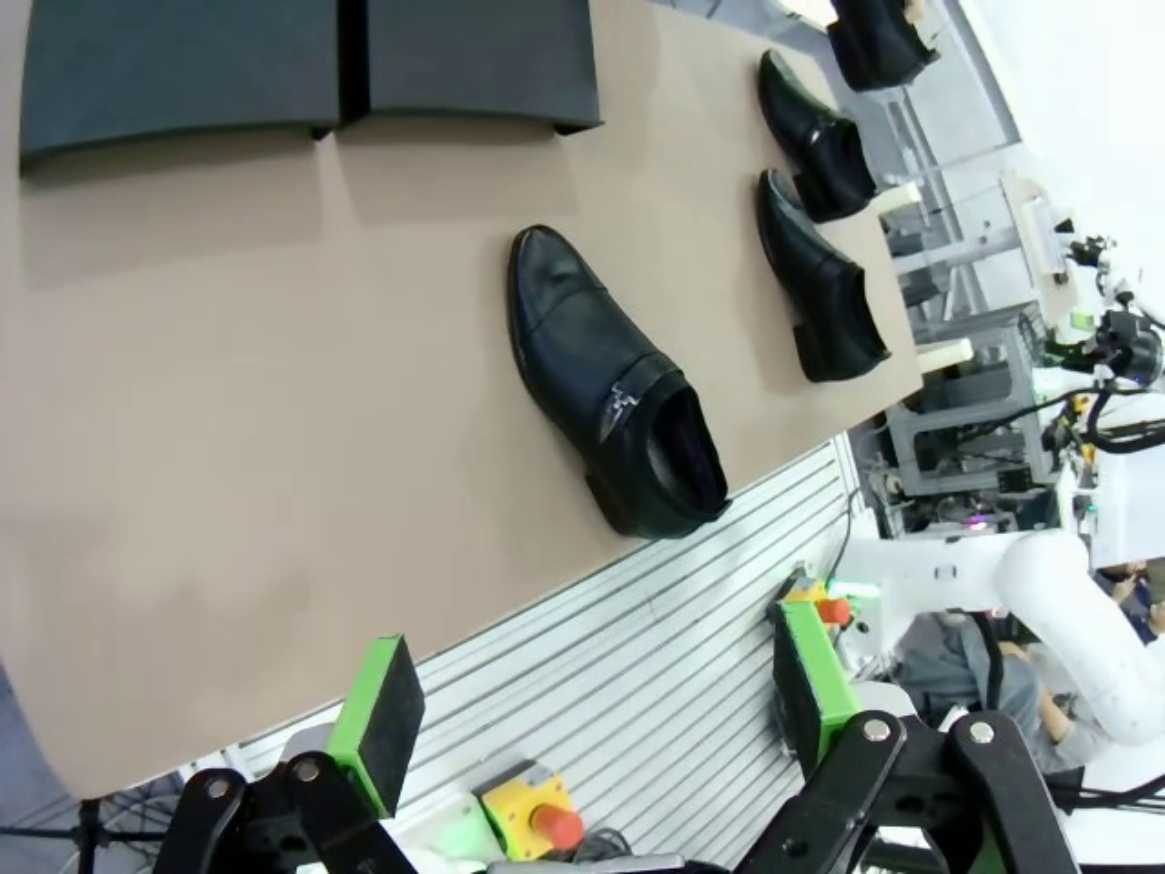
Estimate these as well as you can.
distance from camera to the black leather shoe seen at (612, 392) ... 0.49 m
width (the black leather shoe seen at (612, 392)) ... 0.10 m
